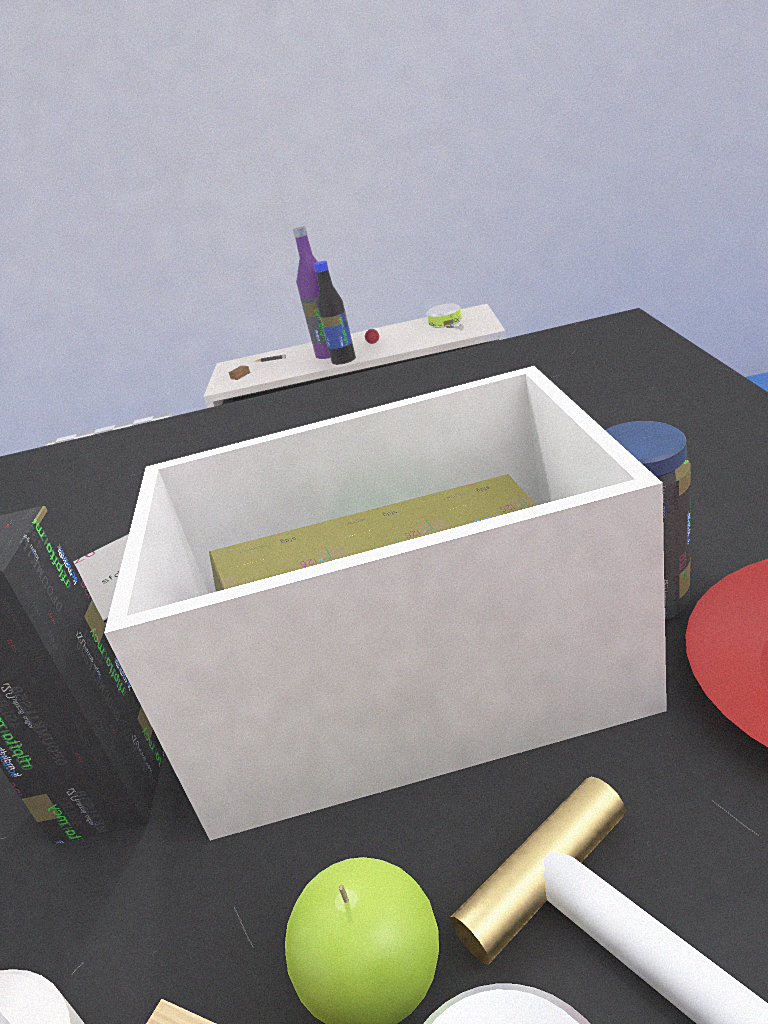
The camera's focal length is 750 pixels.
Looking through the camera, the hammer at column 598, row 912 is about 36.0 cm away.
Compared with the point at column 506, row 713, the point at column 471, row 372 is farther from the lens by 58.5 cm.
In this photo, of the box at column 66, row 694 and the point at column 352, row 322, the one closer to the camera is the box at column 66, row 694.
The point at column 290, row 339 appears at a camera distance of 274.4 cm.
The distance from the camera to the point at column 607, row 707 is 47.2 cm.
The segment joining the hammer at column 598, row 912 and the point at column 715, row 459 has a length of 48.9 cm.
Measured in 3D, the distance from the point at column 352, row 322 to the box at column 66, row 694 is 243.1 cm.
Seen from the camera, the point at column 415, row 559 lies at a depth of 39.4 cm.
